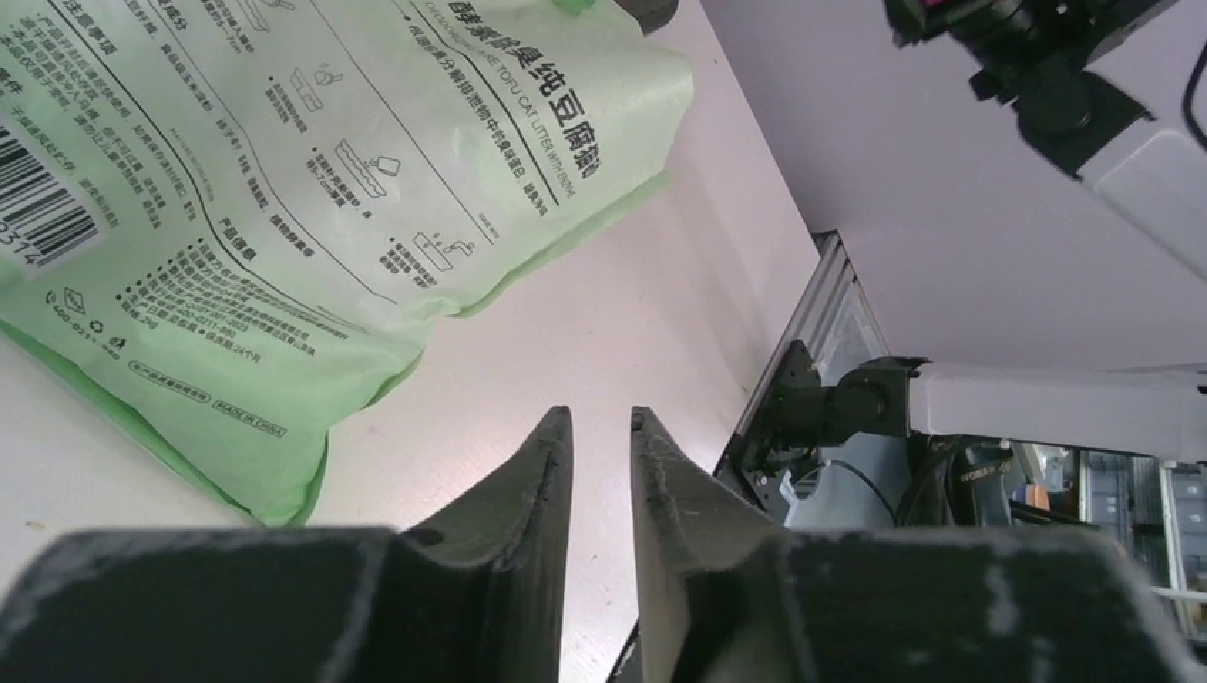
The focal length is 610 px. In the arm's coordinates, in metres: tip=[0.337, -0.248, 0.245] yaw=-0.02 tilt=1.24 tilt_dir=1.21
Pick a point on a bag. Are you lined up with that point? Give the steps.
Bag: pixel (299, 167)
Where the gripper would land if it went straight down: (322, 447)
Error right in the image: about -0.044 m
Error up in the image: about 0.095 m
Image right, in the arm's axes = (cos(yaw), sin(yaw)) = (cos(-0.02), sin(-0.02)) = (1.000, -0.020)
Image up, in the arm's axes = (-sin(yaw), cos(yaw)) = (0.020, 1.000)
Move = error right * image right + error up * image up = -0.044 * (1.000, -0.020) + 0.095 * (0.020, 1.000) = (-0.042, 0.096) m
Goal = tip + move = (0.337, -0.248) + (-0.042, 0.096) = (0.295, -0.152) m
Distance to move = sqrt((-0.042)^2 + 0.096^2) = 0.105 m
Lined up (within 0.02 m)? 0.105 >= 0.02, so no
